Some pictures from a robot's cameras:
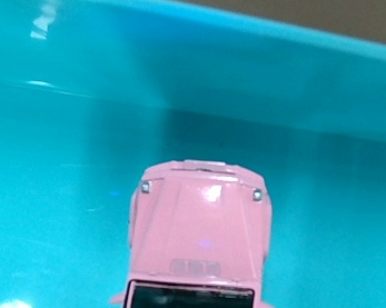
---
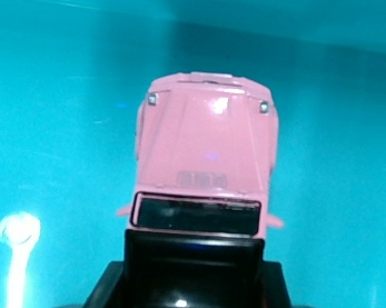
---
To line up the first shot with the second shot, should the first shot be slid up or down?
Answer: up
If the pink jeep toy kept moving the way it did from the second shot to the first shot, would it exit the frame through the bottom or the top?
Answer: the bottom
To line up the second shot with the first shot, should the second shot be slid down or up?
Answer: down
